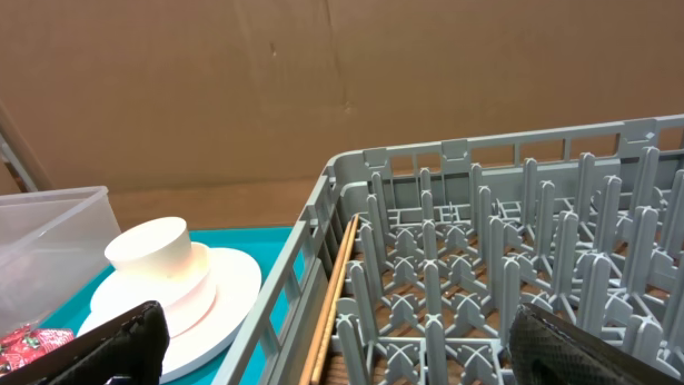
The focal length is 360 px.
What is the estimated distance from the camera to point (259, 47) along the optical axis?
0.589 m

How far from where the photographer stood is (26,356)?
0.314m

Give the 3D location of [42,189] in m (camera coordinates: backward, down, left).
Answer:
(-0.902, -0.007, 0.765)

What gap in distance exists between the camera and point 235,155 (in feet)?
2.286

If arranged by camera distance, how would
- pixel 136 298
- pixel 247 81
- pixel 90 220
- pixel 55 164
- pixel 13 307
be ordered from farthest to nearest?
1. pixel 55 164
2. pixel 247 81
3. pixel 90 220
4. pixel 13 307
5. pixel 136 298

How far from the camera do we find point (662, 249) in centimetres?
33.0

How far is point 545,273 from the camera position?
0.337 meters

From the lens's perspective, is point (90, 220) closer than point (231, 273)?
No

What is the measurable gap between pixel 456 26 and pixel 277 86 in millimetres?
297

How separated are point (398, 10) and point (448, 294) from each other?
40.3 cm

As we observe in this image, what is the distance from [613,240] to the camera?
33.7 centimetres

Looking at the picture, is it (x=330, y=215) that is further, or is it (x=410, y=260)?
(x=330, y=215)

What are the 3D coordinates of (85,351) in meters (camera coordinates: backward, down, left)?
(-0.066, 0.030, 0.048)

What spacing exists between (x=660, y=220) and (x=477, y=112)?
27.0 centimetres

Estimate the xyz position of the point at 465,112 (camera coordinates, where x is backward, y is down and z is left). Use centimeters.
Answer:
(-56.4, -12.5, -19.3)

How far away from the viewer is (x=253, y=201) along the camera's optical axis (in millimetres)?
631

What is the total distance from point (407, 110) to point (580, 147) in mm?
247

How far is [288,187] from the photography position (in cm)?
65.6

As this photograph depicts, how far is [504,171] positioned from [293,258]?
0.279 m

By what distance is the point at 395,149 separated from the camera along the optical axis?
441 millimetres

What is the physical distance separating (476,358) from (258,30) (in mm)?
550

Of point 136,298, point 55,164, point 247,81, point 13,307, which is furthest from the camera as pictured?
point 55,164

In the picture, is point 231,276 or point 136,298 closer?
point 136,298
